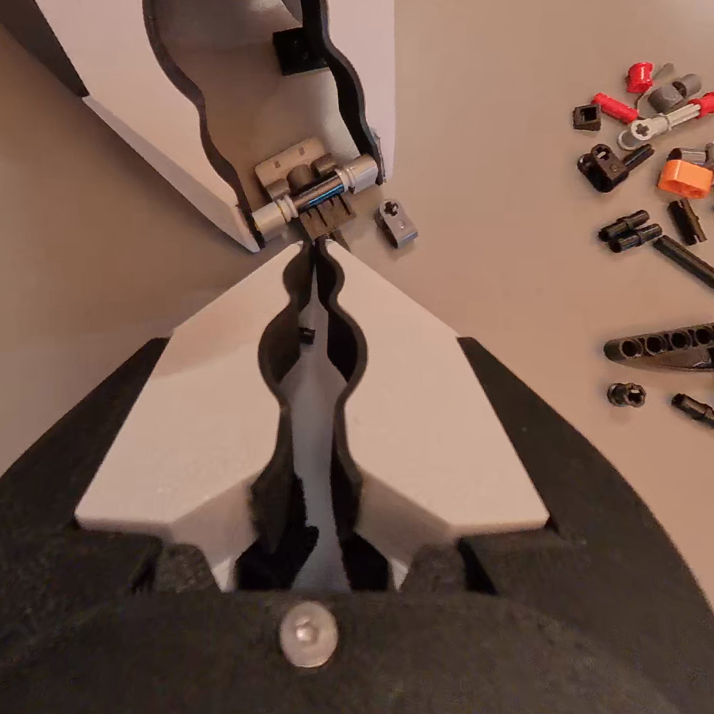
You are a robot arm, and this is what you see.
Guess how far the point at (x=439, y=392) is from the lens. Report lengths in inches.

About 3.4 in.

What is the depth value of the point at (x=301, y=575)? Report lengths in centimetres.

Estimated at 15.3 cm.

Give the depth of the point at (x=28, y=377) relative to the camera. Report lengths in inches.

Estimated at 5.8 in.

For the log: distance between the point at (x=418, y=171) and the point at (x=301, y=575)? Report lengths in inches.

approx 5.2 in

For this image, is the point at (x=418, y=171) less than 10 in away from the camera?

Yes

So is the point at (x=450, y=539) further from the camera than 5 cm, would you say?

Yes

